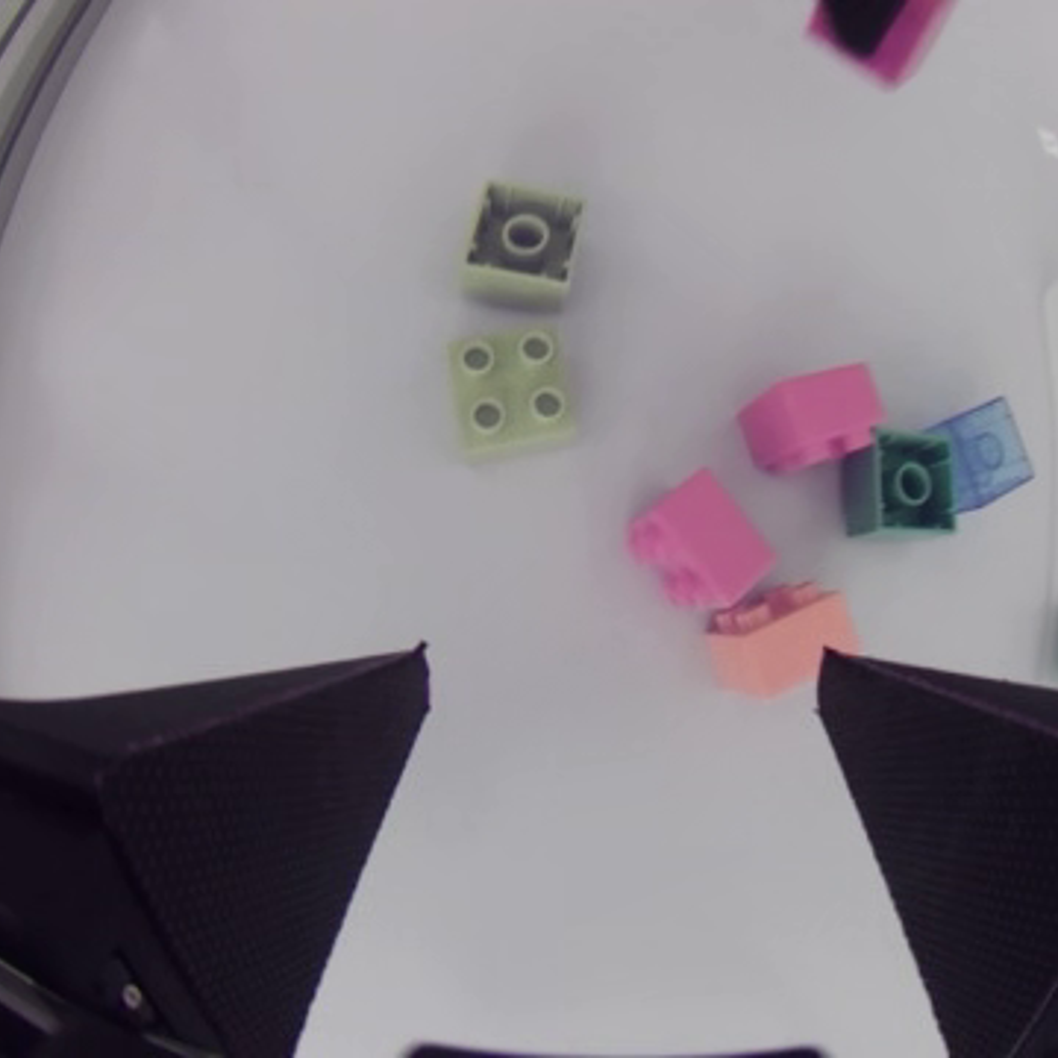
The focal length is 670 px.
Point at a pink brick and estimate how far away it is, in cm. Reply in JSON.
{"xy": [695, 539], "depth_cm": 16.7}
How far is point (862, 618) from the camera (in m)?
0.207
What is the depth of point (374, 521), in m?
0.180
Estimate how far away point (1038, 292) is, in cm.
25.4
